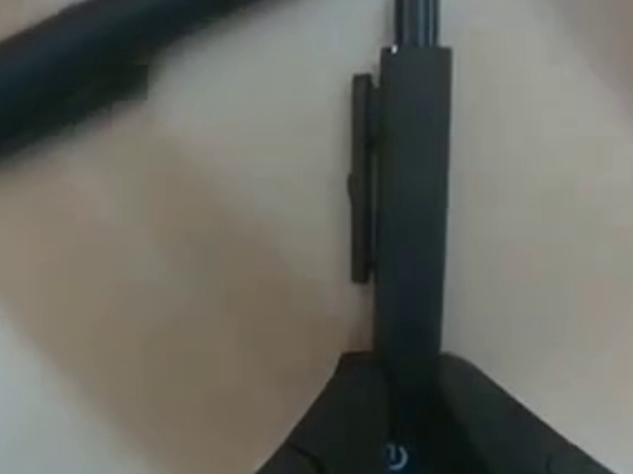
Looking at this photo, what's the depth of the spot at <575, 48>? approximately 10.2 centimeters
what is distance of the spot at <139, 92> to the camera approximately 9.6 centimeters
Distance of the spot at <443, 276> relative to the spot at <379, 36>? approximately 3.4 centimeters
